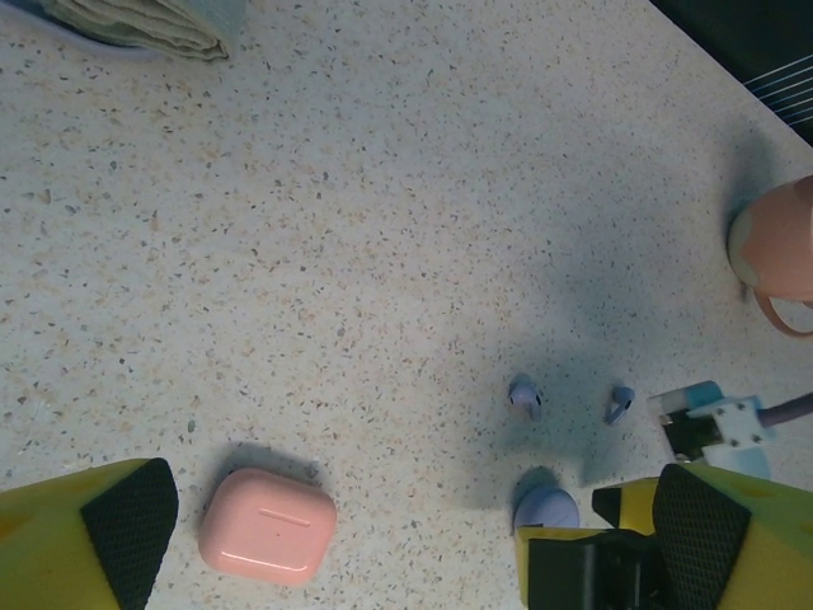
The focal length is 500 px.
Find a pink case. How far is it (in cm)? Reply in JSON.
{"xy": [267, 530], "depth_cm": 21.8}
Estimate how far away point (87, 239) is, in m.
0.208
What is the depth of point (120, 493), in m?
0.080
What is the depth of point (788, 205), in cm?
42.7
